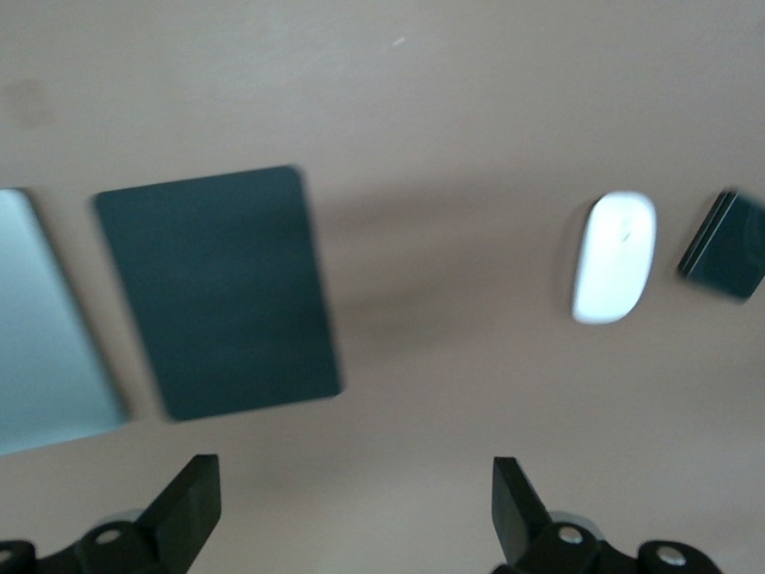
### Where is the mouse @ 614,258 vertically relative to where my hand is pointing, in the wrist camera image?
Up: 7.0 centimeters.

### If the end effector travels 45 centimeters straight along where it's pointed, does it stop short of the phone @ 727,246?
No.

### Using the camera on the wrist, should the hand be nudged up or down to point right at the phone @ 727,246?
Up.

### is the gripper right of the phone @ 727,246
No.

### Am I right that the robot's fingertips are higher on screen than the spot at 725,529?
Yes.

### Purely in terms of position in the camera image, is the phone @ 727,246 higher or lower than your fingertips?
Higher.

